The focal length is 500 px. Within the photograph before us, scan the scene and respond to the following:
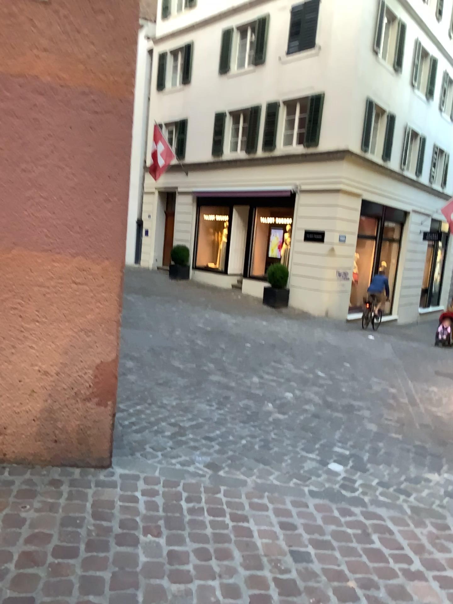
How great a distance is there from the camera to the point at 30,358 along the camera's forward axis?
2414 mm

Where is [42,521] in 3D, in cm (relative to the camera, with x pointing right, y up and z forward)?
(-74, -91, 202)

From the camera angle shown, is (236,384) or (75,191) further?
(236,384)

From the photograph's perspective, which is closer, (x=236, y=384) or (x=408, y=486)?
(x=408, y=486)

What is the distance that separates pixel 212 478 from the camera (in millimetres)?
2582

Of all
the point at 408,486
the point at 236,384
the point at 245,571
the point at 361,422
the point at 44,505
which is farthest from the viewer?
the point at 236,384

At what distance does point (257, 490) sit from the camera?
2520mm

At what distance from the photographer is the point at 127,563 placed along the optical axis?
1.86m

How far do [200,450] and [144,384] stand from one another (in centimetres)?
149

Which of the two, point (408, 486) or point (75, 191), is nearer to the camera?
point (75, 191)

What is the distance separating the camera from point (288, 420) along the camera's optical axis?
3.78 meters

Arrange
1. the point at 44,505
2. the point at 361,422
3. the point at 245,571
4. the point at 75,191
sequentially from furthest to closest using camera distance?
the point at 361,422 > the point at 75,191 > the point at 44,505 > the point at 245,571

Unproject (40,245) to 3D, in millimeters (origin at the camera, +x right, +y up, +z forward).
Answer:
(-870, 234, 2357)

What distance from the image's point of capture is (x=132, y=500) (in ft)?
7.44

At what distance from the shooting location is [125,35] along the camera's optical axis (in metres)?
2.31

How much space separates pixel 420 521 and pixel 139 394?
2282 millimetres

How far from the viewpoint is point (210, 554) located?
6.49 feet

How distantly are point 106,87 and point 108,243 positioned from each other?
720 millimetres

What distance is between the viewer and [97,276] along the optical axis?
8.00ft

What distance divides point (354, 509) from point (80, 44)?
2.55 metres

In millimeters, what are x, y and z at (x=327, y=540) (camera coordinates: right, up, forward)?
(442, -1059, 2174)

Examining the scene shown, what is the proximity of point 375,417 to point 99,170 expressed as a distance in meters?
3.06

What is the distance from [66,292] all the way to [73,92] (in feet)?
3.05
